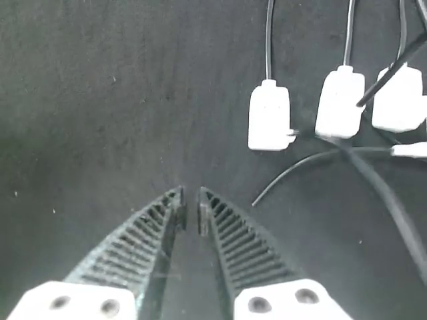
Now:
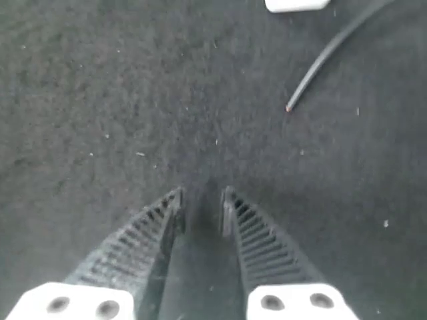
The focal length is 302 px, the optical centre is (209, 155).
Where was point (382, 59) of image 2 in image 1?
[306, 184]
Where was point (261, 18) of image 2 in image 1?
[244, 151]
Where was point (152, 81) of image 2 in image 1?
[179, 178]
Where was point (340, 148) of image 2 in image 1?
[279, 230]
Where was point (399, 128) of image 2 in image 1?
[310, 223]
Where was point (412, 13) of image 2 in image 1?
[326, 160]
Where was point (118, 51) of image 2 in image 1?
[161, 158]
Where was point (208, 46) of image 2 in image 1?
[213, 162]
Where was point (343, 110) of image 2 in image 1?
[283, 209]
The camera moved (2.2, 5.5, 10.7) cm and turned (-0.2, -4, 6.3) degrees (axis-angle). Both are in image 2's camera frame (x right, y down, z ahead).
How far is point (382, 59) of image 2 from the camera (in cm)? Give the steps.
Match in image 1: (306, 184)
Lens distortion: small
Corrected for the turn = (306, 184) rotated by (0.2, 4, -6.3) degrees = (332, 171)
Parallax in y = 171 - 59 = 112 px
Pixels from centre = 171 - 155 = 16 px
Depth = (focal length × move down - pixels from centre × move ahead) / parallax = (302 × 5.5 - 16 × 10.7) / 112 = (1661 - 171.2) / 112 = 1489.8 / 112 = 13.3 cm
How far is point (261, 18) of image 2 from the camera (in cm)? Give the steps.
Match in image 1: (244, 151)
Lens distortion: small
Corrected for the turn = (244, 151) rotated by (0.2, 4, -6.3) degrees = (265, 145)
Parallax in y = 145 - 18 = 127 px
Pixels from centre = 145 - 155 = -10 px
Depth = (focal length × move down - pixels from centre × move ahead) / parallax = (302 × 5.5 - (-10) × 10.7) / 127 = (1661 - (-107)) / 127 = 1768 / 127 = 13.9 cm
